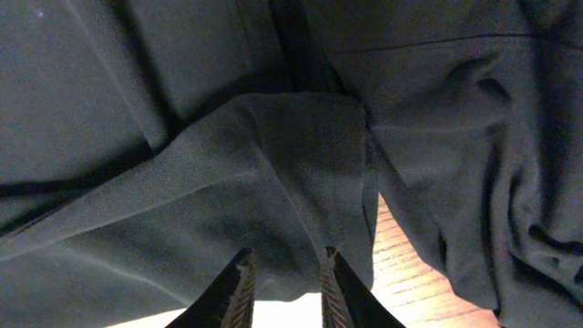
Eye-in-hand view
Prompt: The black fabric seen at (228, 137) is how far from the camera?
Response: about 12.3 cm

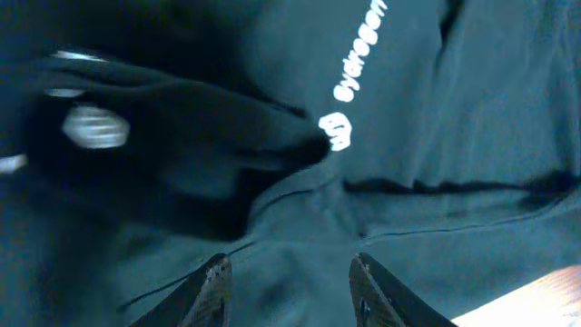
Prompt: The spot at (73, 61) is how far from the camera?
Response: about 12.7 cm

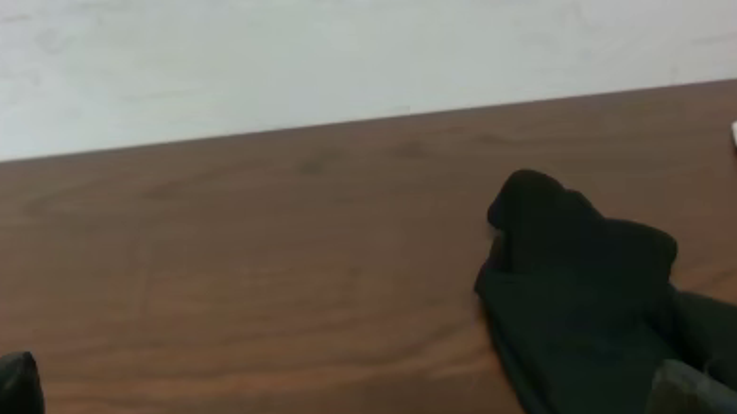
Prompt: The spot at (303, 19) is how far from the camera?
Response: about 56.4 cm

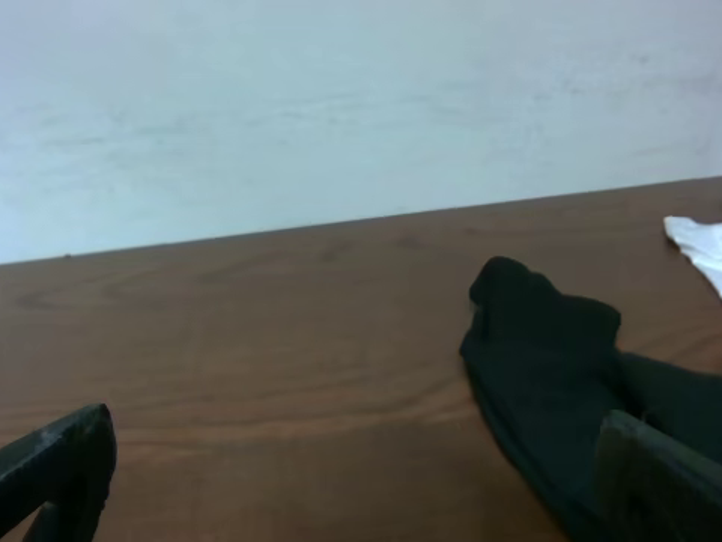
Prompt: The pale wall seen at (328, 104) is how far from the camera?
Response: about 55.3 cm

